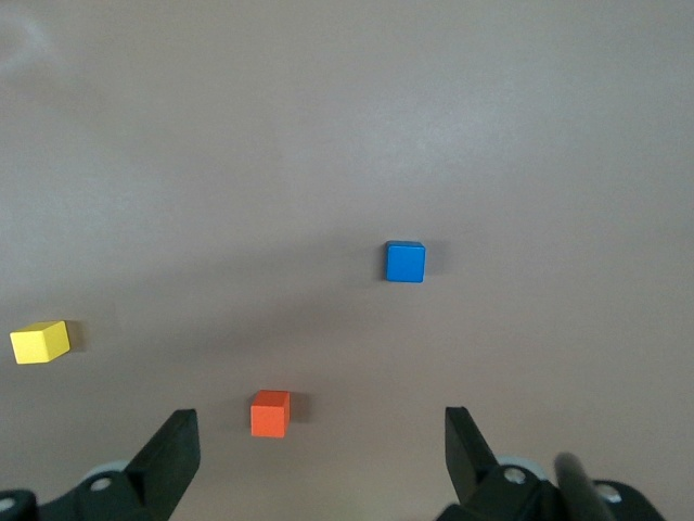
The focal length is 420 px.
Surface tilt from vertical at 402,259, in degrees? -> 84
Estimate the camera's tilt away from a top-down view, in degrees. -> 12
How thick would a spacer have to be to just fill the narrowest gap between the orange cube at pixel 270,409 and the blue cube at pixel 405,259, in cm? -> 24.2
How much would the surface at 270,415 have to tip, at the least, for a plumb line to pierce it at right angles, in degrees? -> 5
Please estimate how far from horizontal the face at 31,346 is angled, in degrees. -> 8
